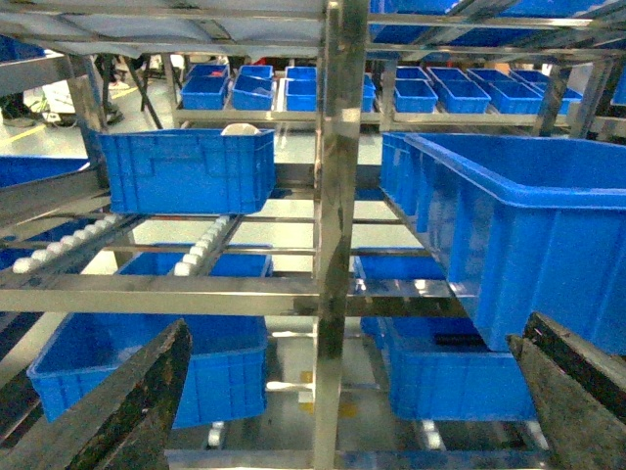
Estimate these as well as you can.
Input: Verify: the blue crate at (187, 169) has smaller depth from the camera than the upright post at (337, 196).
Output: No.
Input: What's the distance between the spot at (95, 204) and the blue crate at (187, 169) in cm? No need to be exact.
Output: 44
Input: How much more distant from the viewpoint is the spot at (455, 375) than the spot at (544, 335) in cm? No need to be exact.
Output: 70
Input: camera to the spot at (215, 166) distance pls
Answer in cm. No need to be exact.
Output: 78
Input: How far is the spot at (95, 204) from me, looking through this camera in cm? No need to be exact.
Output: 105
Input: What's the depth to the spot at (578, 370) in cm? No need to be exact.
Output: 8
